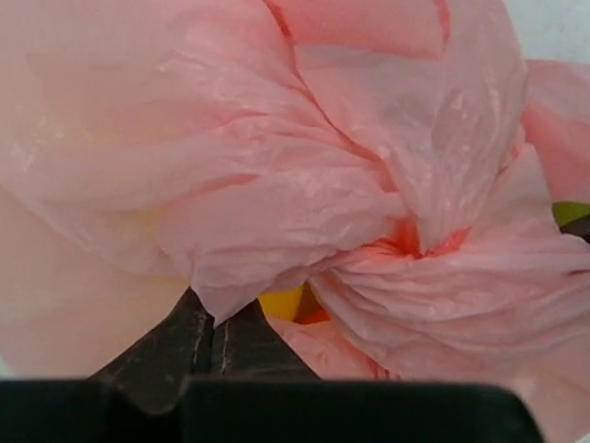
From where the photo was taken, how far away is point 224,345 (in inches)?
3.74

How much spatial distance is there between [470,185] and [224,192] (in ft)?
0.174

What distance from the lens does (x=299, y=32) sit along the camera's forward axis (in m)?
0.127

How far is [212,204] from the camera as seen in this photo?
114 millimetres

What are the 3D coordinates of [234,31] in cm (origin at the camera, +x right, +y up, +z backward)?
(-1.3, 4.1, -12.0)

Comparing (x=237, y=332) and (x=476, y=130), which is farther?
(x=476, y=130)

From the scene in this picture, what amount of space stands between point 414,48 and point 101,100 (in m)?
0.068

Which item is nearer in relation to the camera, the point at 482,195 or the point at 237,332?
the point at 237,332

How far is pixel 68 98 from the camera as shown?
125 millimetres

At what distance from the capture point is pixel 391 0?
0.122 m

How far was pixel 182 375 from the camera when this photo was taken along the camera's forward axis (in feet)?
0.267

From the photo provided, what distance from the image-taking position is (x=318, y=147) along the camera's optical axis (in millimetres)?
116

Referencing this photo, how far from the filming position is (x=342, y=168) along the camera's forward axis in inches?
4.56

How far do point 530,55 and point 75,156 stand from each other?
0.912 feet

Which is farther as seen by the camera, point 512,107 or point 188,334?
point 512,107

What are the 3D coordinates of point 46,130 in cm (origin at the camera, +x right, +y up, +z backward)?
(-5.8, 2.1, -12.7)

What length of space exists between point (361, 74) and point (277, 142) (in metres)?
0.024

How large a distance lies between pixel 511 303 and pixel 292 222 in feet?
0.171

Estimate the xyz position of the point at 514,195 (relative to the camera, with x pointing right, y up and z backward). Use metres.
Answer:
(0.050, 0.006, -0.135)

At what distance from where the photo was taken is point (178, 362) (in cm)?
8.7

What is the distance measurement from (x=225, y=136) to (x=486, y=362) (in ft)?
0.255
